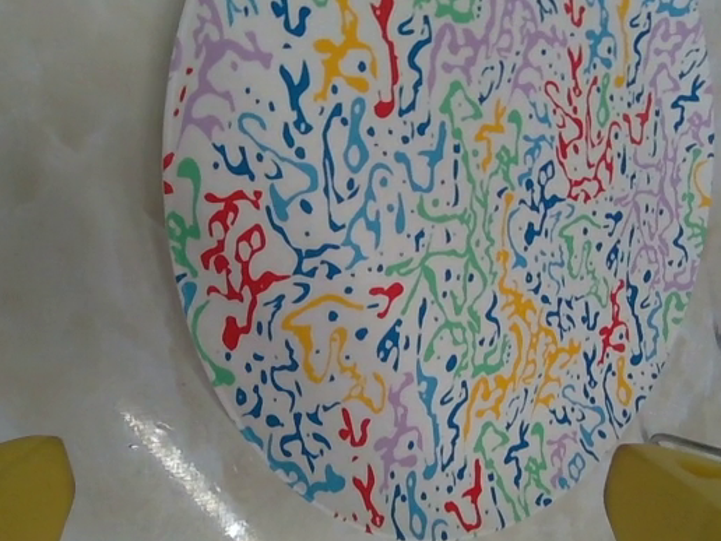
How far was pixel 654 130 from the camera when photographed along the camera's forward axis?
0.248 meters

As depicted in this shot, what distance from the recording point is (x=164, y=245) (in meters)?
0.137

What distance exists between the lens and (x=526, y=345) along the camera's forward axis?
215 millimetres

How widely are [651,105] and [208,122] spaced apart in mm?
202

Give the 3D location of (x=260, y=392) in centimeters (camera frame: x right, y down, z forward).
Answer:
(-2.7, 3.3, 14.7)

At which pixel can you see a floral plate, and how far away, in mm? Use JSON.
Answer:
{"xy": [440, 222], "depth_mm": 183}

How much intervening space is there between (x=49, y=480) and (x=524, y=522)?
20.5cm

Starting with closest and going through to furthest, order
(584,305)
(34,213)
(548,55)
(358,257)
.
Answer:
(34,213)
(358,257)
(548,55)
(584,305)

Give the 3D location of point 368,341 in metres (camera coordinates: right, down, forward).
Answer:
(0.002, 0.022, 0.172)

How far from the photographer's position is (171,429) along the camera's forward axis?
144 millimetres

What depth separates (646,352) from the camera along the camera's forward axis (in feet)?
0.840

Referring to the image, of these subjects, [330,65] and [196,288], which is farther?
[330,65]

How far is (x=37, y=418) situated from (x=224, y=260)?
57 mm

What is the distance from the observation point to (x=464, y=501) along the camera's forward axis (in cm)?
20.0

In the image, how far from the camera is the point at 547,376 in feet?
0.738

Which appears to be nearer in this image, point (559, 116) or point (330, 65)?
point (330, 65)

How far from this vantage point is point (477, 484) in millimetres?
205

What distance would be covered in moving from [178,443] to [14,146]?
84 mm
